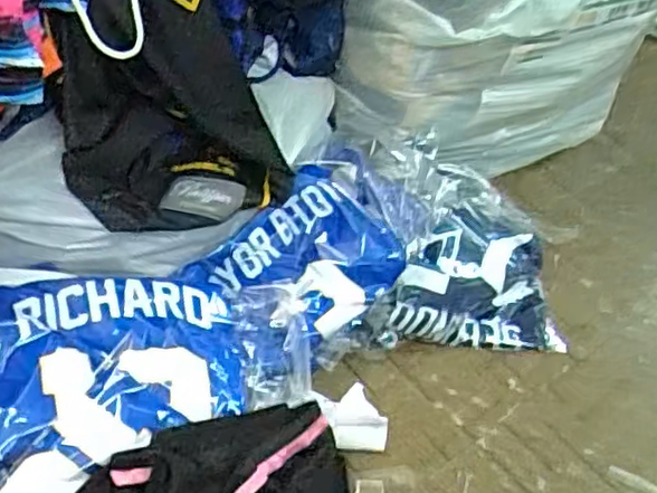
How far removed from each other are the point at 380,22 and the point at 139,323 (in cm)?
47.8

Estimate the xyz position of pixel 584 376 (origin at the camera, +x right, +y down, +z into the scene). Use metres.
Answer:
(0.314, 0.159, 0.910)

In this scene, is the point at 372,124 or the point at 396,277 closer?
the point at 396,277

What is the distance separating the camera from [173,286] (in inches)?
31.26

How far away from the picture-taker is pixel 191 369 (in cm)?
76.2

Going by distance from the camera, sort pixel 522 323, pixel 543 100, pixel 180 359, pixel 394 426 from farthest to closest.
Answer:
1. pixel 543 100
2. pixel 522 323
3. pixel 394 426
4. pixel 180 359

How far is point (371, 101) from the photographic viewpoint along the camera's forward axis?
96.5 centimetres

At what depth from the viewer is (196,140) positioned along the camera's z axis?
0.825m

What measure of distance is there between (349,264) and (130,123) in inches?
11.51

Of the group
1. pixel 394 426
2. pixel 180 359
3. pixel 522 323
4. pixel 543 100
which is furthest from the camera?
pixel 543 100

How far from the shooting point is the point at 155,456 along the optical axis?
662 millimetres

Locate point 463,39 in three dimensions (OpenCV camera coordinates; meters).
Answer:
(0.160, -0.246, 0.886)

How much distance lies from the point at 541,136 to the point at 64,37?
701mm

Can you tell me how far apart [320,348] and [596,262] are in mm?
445

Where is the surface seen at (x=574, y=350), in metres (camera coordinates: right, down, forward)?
(0.310, 0.131, 0.934)

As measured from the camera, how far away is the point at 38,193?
775 millimetres

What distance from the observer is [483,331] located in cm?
92.9

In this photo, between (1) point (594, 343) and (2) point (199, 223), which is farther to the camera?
(1) point (594, 343)

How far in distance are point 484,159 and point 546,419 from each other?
0.409 m

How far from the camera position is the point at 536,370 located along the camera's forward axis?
35.90 inches

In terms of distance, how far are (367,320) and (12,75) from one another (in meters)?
0.454

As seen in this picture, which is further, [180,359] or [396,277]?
[396,277]

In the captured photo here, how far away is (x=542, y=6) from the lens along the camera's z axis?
865 millimetres
